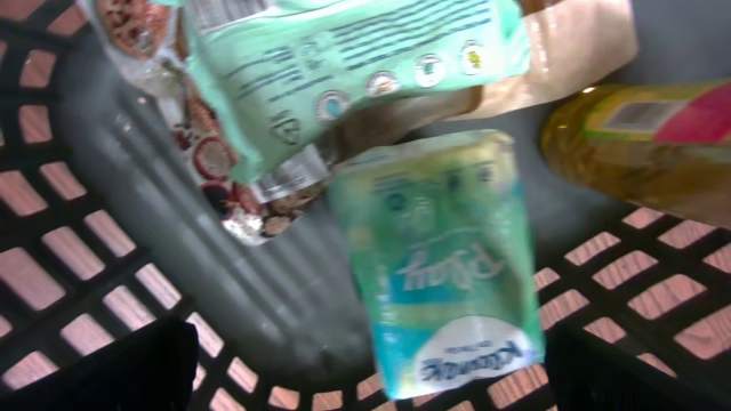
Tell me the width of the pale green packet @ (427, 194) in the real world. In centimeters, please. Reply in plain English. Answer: The pale green packet @ (427, 194) is approximately 5.0 cm in width.
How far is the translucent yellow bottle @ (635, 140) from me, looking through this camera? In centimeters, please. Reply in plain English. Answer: The translucent yellow bottle @ (635, 140) appears at a camera distance of 14.4 cm.
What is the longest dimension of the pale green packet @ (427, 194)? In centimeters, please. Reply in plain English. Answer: At full length, the pale green packet @ (427, 194) measures close to 7.4 cm.
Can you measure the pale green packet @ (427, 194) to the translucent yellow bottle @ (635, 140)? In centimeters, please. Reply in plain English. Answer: As the crow flies, the pale green packet @ (427, 194) to the translucent yellow bottle @ (635, 140) is 10.3 cm.
